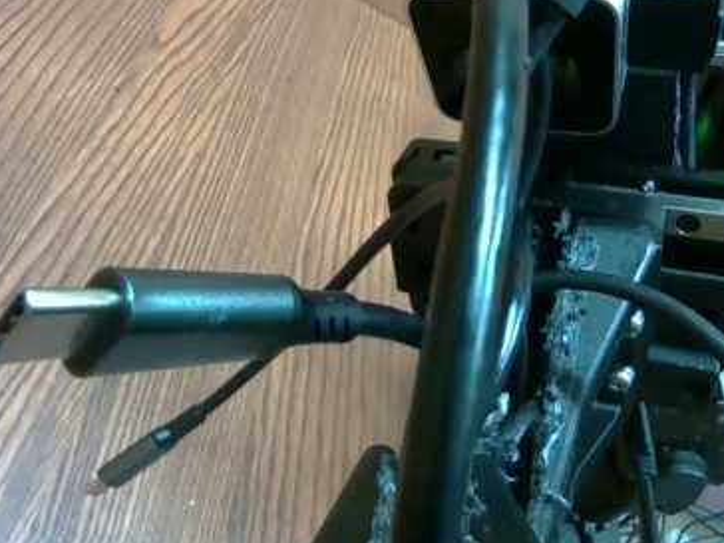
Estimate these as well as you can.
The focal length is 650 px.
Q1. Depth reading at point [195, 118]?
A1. Approximately 53.1cm.

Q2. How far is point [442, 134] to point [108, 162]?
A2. Approximately 34.9cm.

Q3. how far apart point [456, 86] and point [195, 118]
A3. Approximately 42.9cm.

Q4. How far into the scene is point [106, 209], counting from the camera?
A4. Approximately 44.5cm.

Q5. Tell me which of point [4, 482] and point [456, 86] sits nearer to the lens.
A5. Point [456, 86].

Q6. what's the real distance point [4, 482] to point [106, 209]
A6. Approximately 18.1cm.

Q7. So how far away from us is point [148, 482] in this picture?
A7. Approximately 36.1cm.

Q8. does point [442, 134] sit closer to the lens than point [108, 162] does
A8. No.

